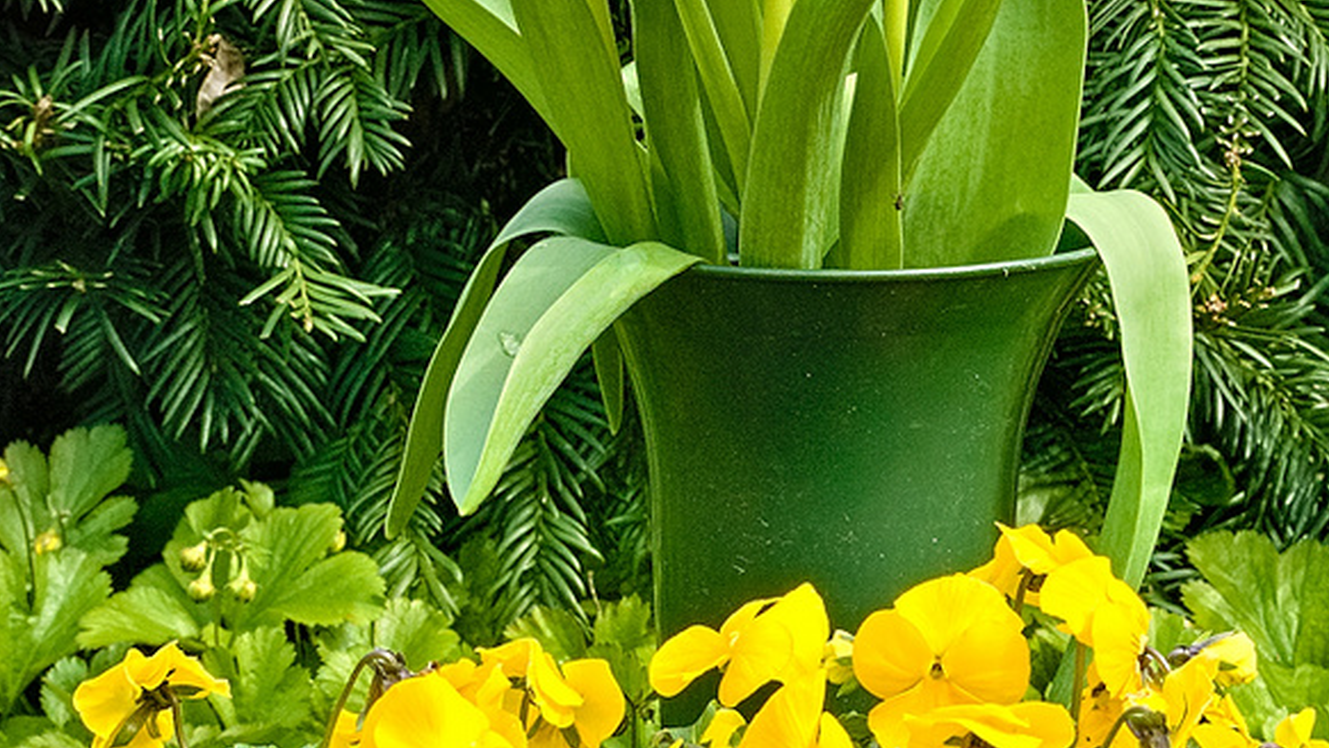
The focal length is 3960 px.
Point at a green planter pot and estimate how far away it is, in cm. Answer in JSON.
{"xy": [835, 425], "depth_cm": 100.9}
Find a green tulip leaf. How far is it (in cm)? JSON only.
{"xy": [552, 7], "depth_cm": 98.8}
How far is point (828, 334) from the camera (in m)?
0.991
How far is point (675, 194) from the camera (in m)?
1.016
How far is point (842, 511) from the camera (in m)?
1.019
